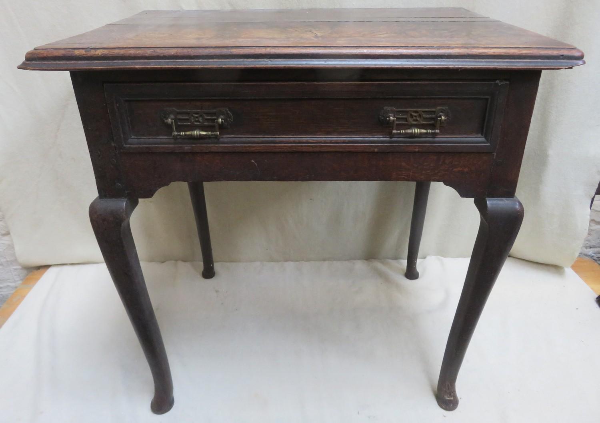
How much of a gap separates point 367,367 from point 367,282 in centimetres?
35

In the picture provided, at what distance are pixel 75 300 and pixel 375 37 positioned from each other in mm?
1228

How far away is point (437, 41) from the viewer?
2.32ft

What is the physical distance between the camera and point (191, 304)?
4.42ft

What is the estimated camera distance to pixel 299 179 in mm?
774

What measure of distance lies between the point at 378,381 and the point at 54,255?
1198mm

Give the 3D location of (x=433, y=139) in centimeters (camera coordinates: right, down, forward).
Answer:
(23, -13, 73)

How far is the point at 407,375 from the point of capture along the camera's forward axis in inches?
43.5

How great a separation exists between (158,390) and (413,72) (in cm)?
90

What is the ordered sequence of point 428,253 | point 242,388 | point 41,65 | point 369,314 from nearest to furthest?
point 41,65, point 242,388, point 369,314, point 428,253

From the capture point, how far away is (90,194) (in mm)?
1412

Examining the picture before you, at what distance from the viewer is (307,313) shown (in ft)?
4.29

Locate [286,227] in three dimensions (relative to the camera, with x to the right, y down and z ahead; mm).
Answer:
(-49, 58, 1488)

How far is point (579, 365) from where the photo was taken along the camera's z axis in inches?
44.3

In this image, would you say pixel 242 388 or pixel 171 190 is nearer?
pixel 242 388

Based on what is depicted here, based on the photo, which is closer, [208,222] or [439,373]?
[439,373]

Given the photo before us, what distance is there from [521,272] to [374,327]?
0.61 meters

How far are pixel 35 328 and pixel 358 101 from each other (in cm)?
117

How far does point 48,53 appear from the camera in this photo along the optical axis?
65cm

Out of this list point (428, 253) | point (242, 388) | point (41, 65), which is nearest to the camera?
point (41, 65)

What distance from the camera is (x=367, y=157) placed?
0.75 metres

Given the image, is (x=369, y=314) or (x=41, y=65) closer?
(x=41, y=65)

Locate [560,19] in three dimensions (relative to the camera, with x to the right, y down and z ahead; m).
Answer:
(0.71, -0.52, 1.14)
